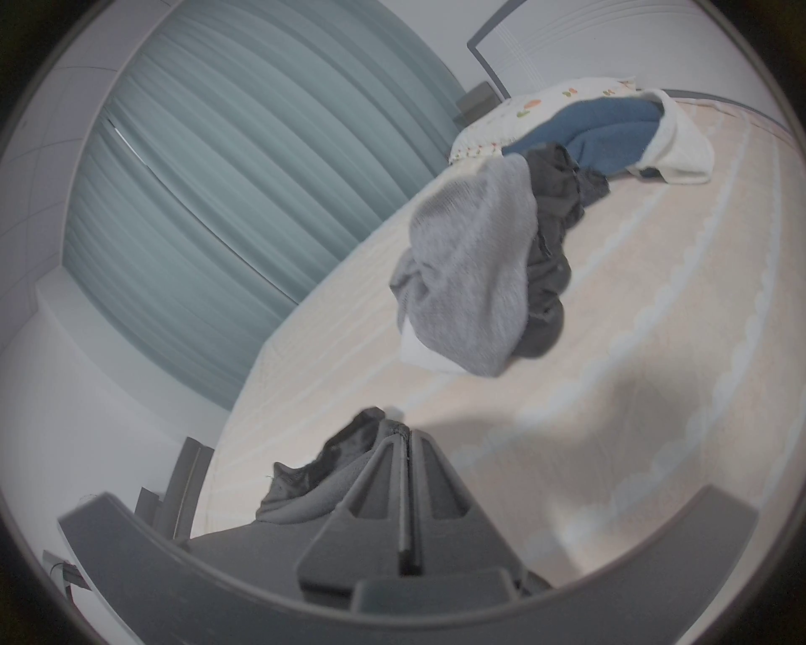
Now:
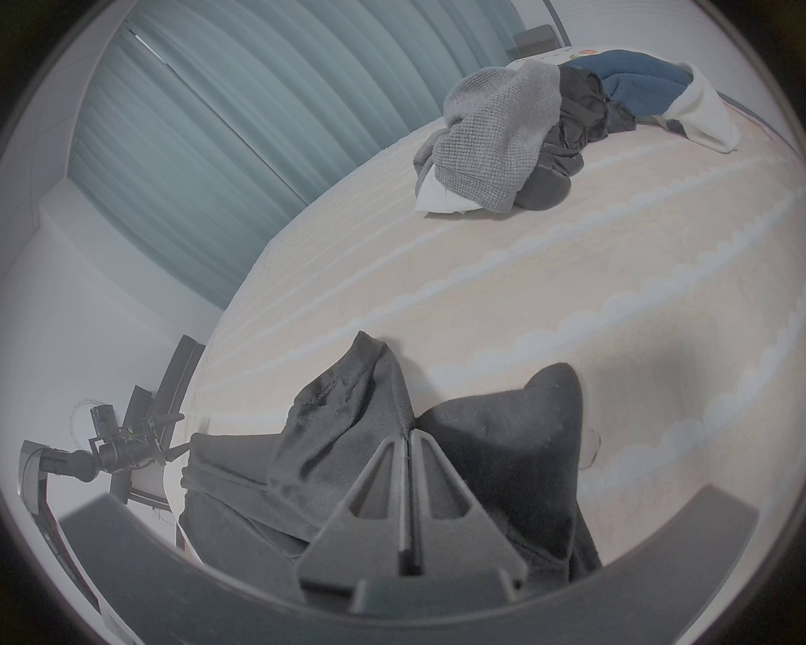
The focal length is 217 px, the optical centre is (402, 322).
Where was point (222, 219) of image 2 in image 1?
[216, 322]
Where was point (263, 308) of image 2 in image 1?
[265, 440]
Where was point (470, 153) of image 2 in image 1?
[450, 323]
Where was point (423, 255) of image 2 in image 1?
[418, 422]
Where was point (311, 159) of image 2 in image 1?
[294, 260]
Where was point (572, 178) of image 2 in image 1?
[563, 300]
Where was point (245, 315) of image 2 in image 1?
[248, 439]
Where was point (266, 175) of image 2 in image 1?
[254, 279]
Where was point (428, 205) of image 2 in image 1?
[412, 358]
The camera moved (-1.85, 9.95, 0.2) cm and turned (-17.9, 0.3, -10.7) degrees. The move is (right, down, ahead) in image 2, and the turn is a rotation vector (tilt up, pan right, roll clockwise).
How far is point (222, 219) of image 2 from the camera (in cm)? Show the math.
In image 1: (216, 322)
Lens distortion: too large to triangulate
Depth ≈ 127.4 cm
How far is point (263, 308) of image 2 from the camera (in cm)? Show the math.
In image 1: (265, 440)
Lens distortion: too large to triangulate
Depth ≈ 45.4 cm
